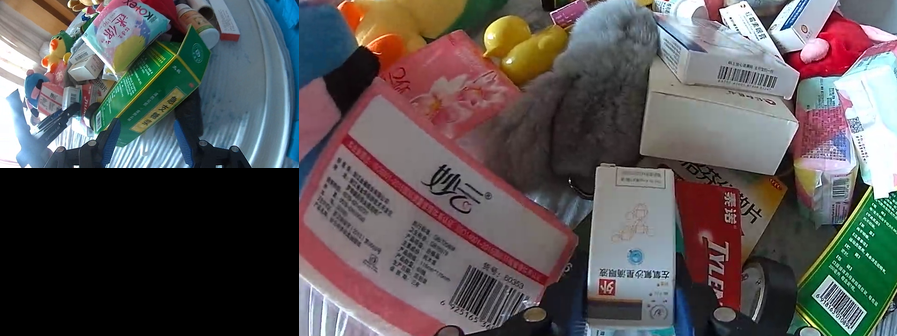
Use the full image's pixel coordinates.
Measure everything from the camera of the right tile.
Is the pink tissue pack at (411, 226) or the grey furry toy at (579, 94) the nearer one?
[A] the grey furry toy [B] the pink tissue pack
[B] the pink tissue pack

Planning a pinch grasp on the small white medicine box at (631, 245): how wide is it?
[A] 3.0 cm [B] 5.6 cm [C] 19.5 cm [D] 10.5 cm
[A] 3.0 cm

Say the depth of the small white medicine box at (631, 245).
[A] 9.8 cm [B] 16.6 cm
[A] 9.8 cm

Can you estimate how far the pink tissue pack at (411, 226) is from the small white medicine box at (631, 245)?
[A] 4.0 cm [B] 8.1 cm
[B] 8.1 cm

